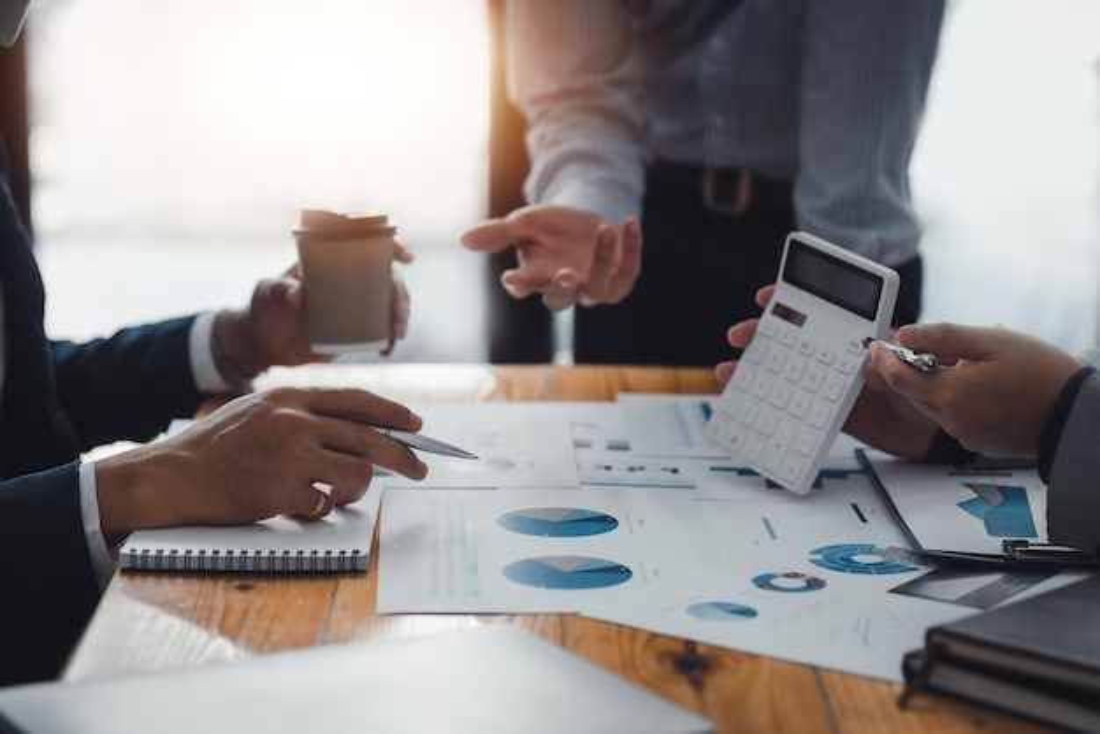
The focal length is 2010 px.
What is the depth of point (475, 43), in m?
2.69
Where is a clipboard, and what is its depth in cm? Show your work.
Pixel: (970, 511)
Opposite edges: (856, 459), (1099, 561)
Size in the image = √((1099 - 856)² + (561 - 459)²) = 264 px
Actual size ≈ 18.7 cm
Depth = focal length × actual size / size in the image = 2010 × 18.7 / 264 = 142.4 cm
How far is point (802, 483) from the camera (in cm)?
146.4
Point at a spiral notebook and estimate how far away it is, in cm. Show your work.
Pixel: (259, 545)
Opposite edges: (118, 555), (371, 534)
Size in the image = √((371 - 118)² + (555 - 534)²) = 254 px
Actual size ≈ 16.7 cm
Depth = focal length × actual size / size in the image = 2010 × 16.7 / 254 = 132.2 cm
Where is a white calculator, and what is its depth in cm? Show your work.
Pixel: (805, 362)
Opposite edges: (759, 471), (851, 253)
Size in the image = √((851 - 759)² + (471 - 253)²) = 237 px
Actual size ≈ 17.7 cm
Depth = focal length × actual size / size in the image = 2010 × 17.7 / 237 = 150.1 cm
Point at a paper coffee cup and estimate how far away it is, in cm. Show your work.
Pixel: (347, 280)
Opposite edges: (340, 213), (352, 350)
Size in the image = √((352 - 340)² + (350 - 213)²) = 138 px
Actual size ≈ 11.4 cm
Depth = focal length × actual size / size in the image = 2010 × 11.4 / 138 = 166.0 cm
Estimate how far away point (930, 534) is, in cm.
138.0
